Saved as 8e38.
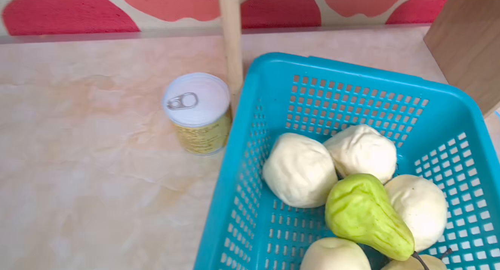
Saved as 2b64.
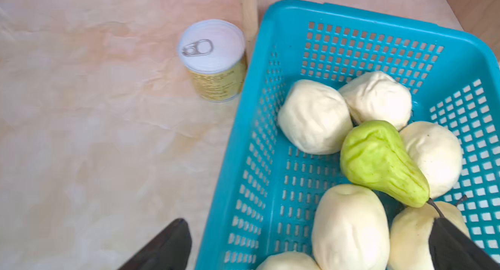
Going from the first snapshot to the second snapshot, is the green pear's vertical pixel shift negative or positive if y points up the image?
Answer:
positive
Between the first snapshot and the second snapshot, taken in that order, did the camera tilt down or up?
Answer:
down
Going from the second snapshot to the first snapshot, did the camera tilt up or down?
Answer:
up
